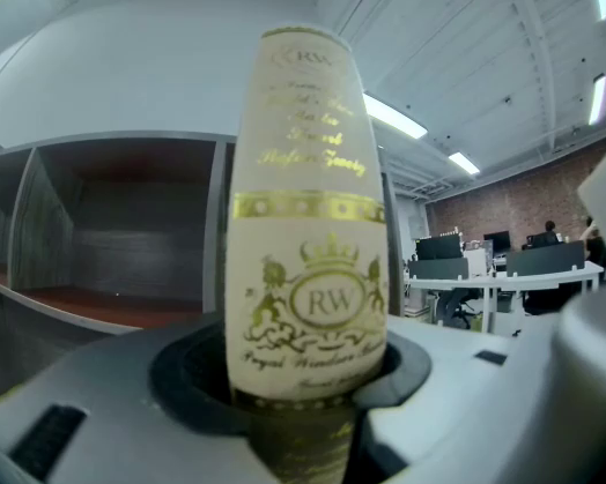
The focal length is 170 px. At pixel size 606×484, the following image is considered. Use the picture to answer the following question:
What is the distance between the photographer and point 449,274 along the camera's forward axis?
1.631 metres

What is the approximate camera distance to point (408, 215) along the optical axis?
3792 mm

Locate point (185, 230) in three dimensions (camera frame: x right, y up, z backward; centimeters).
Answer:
(-19.4, 1.6, -25.5)

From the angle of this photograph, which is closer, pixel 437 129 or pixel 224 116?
pixel 224 116

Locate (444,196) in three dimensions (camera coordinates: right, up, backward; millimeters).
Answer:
(3541, 1030, -3597)

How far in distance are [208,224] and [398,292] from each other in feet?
0.860

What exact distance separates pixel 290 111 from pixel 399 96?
7.611 feet

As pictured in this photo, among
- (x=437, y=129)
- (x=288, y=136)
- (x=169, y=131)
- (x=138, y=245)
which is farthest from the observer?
(x=437, y=129)

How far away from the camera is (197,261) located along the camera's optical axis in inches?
10.21

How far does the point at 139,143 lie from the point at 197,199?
0.132 m

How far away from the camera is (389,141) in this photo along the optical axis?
223.6 cm

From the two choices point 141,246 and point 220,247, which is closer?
point 220,247

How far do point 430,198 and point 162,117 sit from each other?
16.941 feet

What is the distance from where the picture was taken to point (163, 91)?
23.7 centimetres

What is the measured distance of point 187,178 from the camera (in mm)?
233

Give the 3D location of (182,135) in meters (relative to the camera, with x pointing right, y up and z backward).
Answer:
(-0.136, 0.117, -0.148)

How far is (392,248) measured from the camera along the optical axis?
0.250 meters

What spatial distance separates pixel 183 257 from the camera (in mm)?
251

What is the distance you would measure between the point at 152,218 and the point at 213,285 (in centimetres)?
20.2

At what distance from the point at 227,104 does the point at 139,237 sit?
12.97 inches

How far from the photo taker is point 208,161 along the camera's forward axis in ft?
0.639

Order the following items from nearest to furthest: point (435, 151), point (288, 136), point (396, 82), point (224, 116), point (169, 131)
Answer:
point (288, 136) < point (169, 131) < point (224, 116) < point (396, 82) < point (435, 151)

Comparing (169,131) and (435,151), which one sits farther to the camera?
(435,151)
